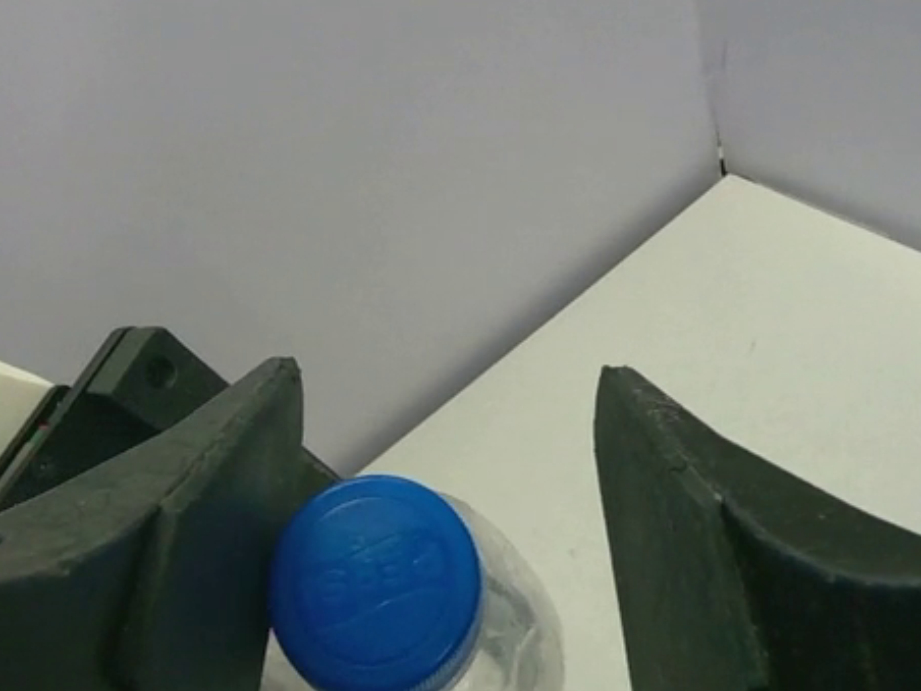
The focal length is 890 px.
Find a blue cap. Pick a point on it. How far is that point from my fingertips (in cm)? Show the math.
Where the fingertips would meet: at (446, 374), depth ≈ 14.9 cm
Blue cap: at (377, 571), depth ≈ 11.7 cm
Forward = object depth − fingertip depth = 11.7 − 14.9 = -3.2 cm
Right of the fingertips ≈ -0.8 cm
Down from the fingertips ≈ 2.2 cm
Total distance = √(forward² + right² + down²) = √((-3.2)² + (-0.8)² + 2.2²) = 4.0 cm
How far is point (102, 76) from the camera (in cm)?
61.1
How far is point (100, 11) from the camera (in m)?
0.594
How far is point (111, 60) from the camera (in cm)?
61.1
